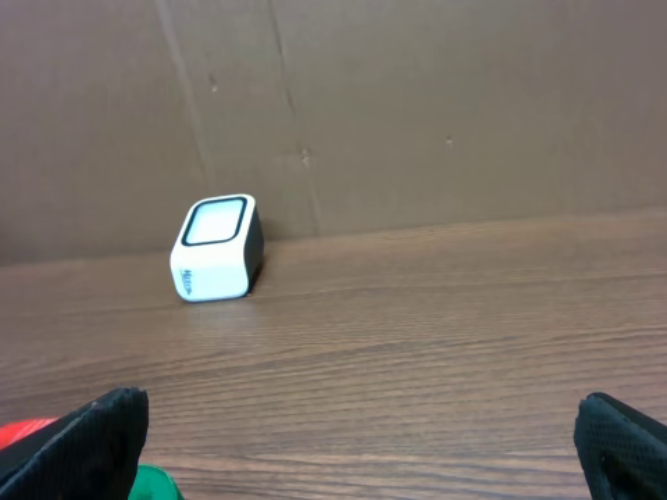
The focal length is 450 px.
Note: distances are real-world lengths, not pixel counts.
[request] How far is the spot at pixel x=57, y=213 away from the spot at pixel x=420, y=181? Tell me briefly.
[reply] Estimated: 56.8 centimetres.
[request] What's the camera's distance to the spot at pixel x=305, y=471? Answer in a sentence.
[reply] The depth is 30.3 centimetres.
[request] Could you tell me how far apart the spot at pixel x=196, y=29 and the spot at pixel x=549, y=106 really are? Tell me briefly.
[reply] Best guess: 44.3 centimetres.
[request] How far away from the viewer does the spot at pixel x=642, y=378 sit? Tell me briefly.
[reply] Roughly 31.4 centimetres from the viewpoint.
